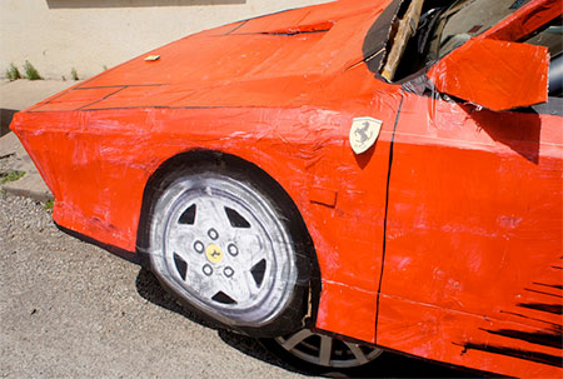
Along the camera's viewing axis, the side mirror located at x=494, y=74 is 206 centimetres out.
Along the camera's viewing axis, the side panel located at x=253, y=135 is 234 centimetres out.
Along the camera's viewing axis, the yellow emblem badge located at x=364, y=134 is 218 centimetres out.
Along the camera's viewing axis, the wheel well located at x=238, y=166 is 239 centimetres out.
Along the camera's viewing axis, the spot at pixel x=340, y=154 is 222 centimetres out.
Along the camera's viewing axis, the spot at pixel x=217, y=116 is 241 centimetres out.
